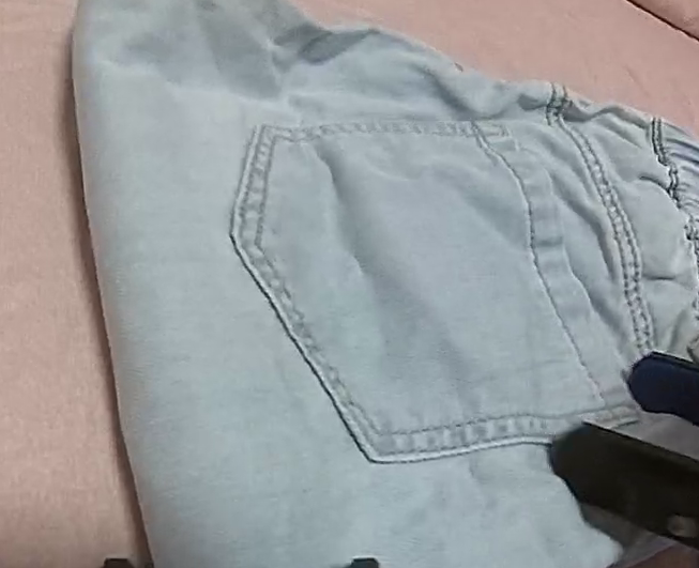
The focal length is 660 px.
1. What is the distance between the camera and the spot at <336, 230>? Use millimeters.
It's about 159 mm away.
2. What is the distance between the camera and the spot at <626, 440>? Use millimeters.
Roughly 128 mm from the viewpoint.
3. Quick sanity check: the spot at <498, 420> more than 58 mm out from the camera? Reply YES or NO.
YES
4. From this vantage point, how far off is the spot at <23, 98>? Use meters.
About 0.172 m from the camera.
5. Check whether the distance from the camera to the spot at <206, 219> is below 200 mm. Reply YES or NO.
YES
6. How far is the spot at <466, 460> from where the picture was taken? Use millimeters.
I'd say 135 mm.
